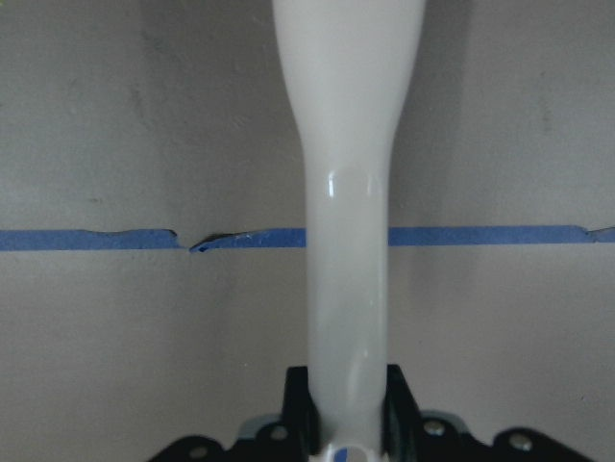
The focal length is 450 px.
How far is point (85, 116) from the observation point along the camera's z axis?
168 mm

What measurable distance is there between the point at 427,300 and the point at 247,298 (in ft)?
0.29

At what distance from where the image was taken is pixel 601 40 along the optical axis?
6.71 inches

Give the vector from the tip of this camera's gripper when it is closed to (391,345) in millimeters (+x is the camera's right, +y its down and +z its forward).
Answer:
(32, 2, 76)

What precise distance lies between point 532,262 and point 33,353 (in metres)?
0.25

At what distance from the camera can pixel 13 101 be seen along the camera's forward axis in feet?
0.54

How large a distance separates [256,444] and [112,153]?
4.88 inches

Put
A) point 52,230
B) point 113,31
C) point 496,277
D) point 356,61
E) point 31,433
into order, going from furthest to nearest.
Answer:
point 31,433
point 496,277
point 52,230
point 113,31
point 356,61

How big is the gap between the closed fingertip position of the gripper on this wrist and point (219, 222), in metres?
0.09

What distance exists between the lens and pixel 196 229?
0.20 metres

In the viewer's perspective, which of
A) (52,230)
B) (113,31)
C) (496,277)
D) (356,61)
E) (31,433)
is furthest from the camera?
(31,433)

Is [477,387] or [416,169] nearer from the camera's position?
[416,169]

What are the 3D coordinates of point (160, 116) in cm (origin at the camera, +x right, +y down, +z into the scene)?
(-5.6, -4.4, 17.0)

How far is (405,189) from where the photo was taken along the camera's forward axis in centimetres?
19.3

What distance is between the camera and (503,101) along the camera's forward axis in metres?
0.18

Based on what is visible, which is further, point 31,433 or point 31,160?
point 31,433

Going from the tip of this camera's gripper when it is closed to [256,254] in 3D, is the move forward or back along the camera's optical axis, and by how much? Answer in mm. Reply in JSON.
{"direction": "forward", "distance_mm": 43}

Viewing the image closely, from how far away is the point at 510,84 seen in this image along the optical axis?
175 millimetres

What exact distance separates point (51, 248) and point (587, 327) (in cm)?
27.3

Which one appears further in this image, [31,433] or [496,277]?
[31,433]

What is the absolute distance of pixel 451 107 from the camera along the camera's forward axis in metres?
0.18

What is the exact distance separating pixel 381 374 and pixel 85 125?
140mm

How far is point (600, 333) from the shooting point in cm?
24.7

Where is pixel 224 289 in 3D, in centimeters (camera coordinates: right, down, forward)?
(-4.0, 2.7, 21.1)

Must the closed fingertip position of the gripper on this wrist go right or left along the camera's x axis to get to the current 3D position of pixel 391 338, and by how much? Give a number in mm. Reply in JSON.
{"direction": "right", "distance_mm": 31}

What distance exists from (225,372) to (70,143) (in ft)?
0.44

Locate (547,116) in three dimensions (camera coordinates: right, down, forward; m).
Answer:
(0.098, -0.048, 0.183)
